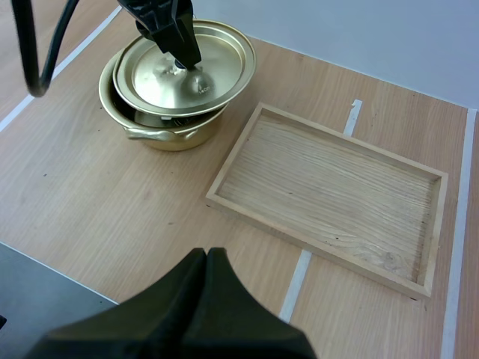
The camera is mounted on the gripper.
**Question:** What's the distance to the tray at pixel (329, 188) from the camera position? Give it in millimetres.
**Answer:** 364 millimetres

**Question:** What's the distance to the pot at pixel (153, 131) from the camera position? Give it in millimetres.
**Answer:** 308 millimetres

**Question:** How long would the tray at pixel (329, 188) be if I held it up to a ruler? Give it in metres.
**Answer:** 0.260 metres

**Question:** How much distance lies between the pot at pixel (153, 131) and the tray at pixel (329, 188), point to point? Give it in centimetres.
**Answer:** 22.0 centimetres

